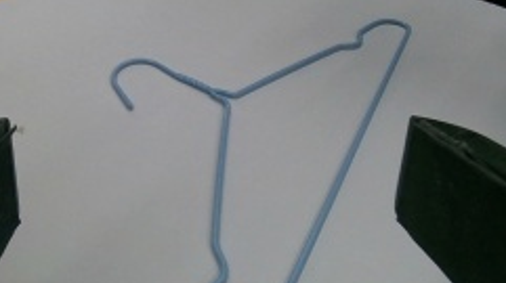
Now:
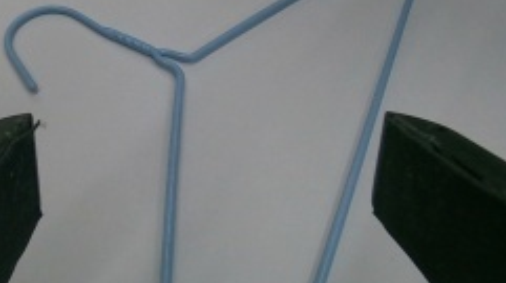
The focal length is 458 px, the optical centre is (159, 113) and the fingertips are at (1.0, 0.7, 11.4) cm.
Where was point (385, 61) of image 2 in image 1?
[369, 108]
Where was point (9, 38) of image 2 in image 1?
[114, 76]
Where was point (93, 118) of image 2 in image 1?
[169, 128]
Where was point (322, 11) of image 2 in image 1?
[328, 71]
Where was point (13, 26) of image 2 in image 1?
[116, 69]
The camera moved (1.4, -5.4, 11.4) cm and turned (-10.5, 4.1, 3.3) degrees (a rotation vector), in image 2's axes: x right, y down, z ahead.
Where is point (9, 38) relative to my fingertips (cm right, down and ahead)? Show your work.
In image 1: (114, 76)
Lens distortion: small
With the camera's turn undone = (114, 76) rotated by (10.5, -4.1, -3.3) degrees = (74, -8)
Disparity in x = 74 - 9 = 65 px
Pixels from centre = 74 - 159 = -85 px
Depth = (focal length * move right - pixels from centre * move ahead) / disparity = (458 * 1.4 - (-85) * 11.4) / 65 = (641.2 - (-969)) / 65 = 1610.2 / 65 = 24.8 cm
Right of the camera = (x - centre x) * depth / focal length = (9 - 159) * 24.8 / 458 = -8.1 cm
Down from the camera = (y - centre y) * depth / focal length = (38 - 113) * 24.8 / 458 = -4.1 cm
From the fingertips = (right, down, depth) - fingertips = (-8.1, -4.1, 24.8) - (1.0, 0.7, 11.4) = (-9.1, -4.8, 13.4) cm
Between the fingers? no
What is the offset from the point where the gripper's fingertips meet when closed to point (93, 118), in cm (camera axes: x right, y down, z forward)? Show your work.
In image 1: (169, 128)
Lens distortion: small
With the camera's turn undone = (169, 128) rotated by (10.5, -4.1, -3.3) degrees = (134, 44)
Disparity in y = 44 - 118 = -74 px
Pixels from centre = 44 - 113 = -69 px
Depth = (focal length * move down - pixels from centre * move ahead) / disparity = (458 * (-5.4) - (-69) * 11.4) / (-74) = (-2473.2 - (-786.6)) / (-74) = -1686.6 / (-74) = 22.8 cm
Right of the camera = (x - centre x) * depth / focal length = (93 - 159) * 22.8 / 458 = -3.3 cm
Down from the camera = (y - centre y) * depth / focal length = (118 - 113) * 22.8 / 458 = 0.2 cm
From the fingertips = (right, down, depth) - fingertips = (-3.3, 0.2, 22.8) - (1.0, 0.7, 11.4) = (-4.3, -0.5, 11.4) cm
Between the fingers? no
